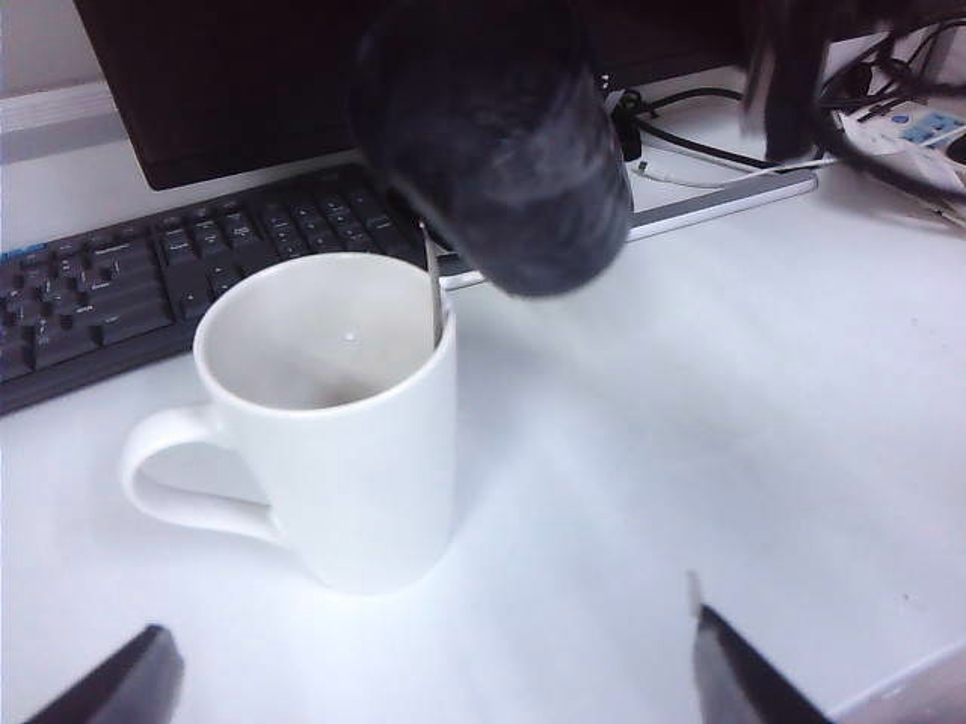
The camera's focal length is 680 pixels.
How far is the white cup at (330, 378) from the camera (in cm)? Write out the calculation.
True span ~ 12.3 cm
Opposite edges: (267, 540), (379, 256)
Apparent span = sqrt((379 - 267)**2 + (540 - 256)**2) = 305 px
Distance = focal length * true span / apparent span = 680 * 12.3 / 305 = 27.4 cm
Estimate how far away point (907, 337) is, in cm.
40.2
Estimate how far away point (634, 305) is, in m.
0.427
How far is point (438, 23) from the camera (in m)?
0.193
